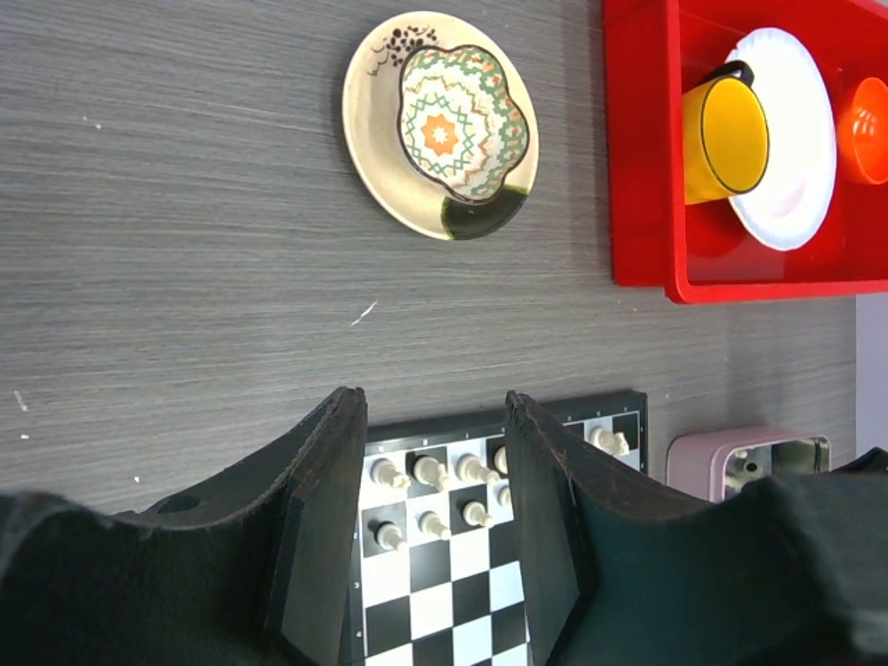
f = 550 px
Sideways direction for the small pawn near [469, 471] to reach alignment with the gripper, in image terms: left.
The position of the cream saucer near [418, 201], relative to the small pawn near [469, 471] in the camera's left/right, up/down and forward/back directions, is 35 mm to the left, 182 mm up and 9 mm back.
